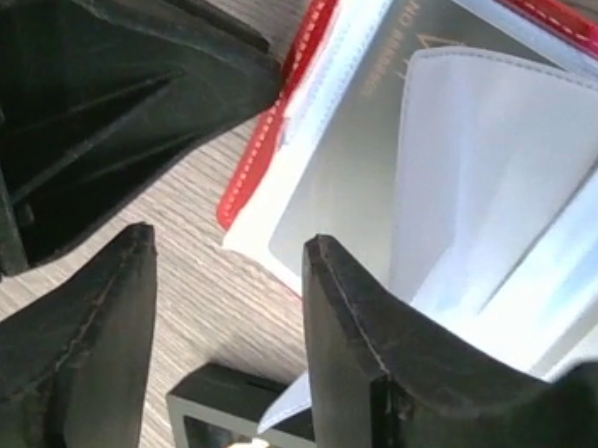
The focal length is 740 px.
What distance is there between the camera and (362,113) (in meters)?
0.177

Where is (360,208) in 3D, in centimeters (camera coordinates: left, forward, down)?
(-1.5, 18.8, -0.4)

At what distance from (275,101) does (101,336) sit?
0.106 meters

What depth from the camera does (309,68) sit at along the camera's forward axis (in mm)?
181

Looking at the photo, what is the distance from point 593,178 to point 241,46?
79 mm

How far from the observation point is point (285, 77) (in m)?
0.188

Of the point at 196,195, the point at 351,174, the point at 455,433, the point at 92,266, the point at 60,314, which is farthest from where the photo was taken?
the point at 196,195

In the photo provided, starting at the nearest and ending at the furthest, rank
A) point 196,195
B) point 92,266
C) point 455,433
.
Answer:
point 455,433, point 92,266, point 196,195

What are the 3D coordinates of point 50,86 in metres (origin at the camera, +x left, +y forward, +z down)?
(0.047, 0.134, -0.026)

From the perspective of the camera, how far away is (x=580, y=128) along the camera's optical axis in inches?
5.92

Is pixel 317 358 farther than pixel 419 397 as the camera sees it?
Yes

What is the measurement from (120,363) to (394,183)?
9.4 cm

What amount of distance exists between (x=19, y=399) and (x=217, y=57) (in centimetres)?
10.9

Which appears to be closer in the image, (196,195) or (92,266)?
(92,266)

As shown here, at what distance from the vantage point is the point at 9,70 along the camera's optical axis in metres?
0.125

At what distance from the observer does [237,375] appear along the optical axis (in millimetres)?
244

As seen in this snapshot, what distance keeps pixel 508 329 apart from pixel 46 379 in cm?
12.7

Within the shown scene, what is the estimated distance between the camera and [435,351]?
8.6 centimetres

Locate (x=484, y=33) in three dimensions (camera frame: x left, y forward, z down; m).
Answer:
(-0.038, 0.154, -0.040)

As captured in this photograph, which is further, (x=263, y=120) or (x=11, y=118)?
(x=263, y=120)

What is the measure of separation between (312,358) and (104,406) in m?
0.045

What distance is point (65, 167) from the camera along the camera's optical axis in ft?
0.494

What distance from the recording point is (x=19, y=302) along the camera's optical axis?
12.35 inches
